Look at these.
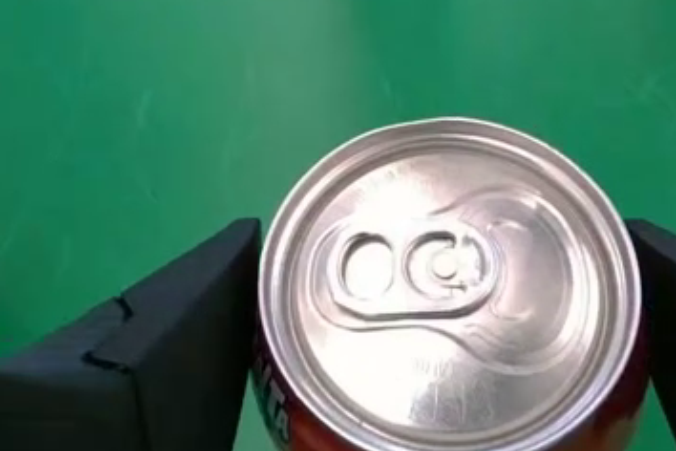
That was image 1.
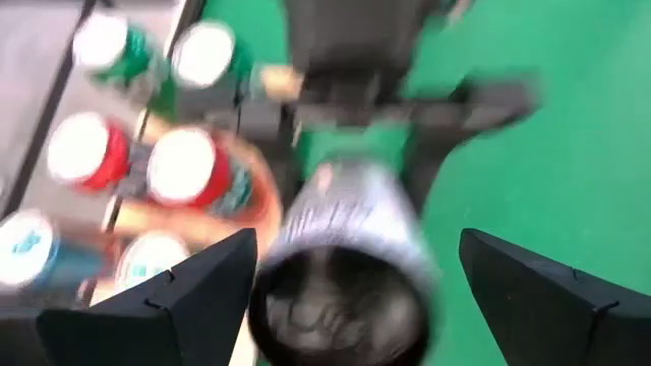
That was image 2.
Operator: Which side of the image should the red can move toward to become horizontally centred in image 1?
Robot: left
